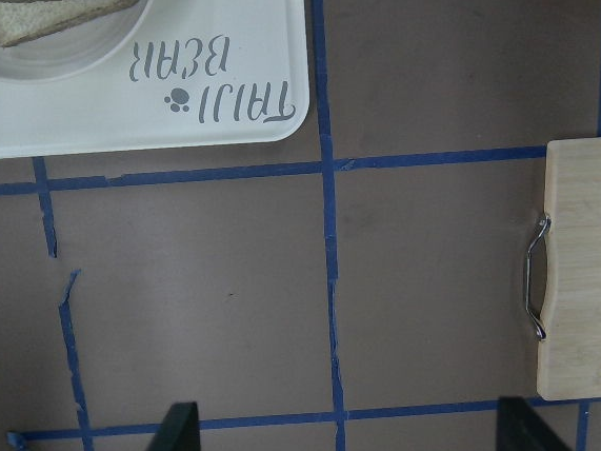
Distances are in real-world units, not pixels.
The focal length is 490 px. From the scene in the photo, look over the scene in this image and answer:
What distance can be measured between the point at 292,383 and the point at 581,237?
11.40 inches

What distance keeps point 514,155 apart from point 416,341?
0.619 ft

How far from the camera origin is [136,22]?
399 mm

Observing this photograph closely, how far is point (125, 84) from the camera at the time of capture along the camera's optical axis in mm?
408

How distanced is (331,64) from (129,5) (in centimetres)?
16.3

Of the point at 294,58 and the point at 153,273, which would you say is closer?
the point at 294,58

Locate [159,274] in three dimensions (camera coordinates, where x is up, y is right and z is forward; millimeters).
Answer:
(-44, -126, 440)

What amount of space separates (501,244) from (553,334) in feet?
0.308

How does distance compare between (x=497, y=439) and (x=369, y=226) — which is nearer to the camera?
(x=497, y=439)

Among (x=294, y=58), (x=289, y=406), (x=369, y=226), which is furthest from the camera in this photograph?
(x=289, y=406)

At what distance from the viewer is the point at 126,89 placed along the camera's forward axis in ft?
1.340

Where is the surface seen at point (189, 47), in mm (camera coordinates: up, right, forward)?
(144, -90, 403)

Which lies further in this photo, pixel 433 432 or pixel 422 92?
pixel 433 432

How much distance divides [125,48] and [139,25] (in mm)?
22

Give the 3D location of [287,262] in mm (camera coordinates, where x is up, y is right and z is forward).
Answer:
(-34, -11, 439)

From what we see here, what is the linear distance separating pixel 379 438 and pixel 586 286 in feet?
0.784

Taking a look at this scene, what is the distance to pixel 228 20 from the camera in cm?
39.9

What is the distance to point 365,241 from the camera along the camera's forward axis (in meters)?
0.436

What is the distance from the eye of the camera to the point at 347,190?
42.7 cm

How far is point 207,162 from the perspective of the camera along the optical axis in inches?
16.61

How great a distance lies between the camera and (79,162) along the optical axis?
0.420m

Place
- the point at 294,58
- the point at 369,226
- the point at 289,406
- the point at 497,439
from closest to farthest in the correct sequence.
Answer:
the point at 497,439 → the point at 294,58 → the point at 369,226 → the point at 289,406

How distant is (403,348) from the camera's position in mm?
456
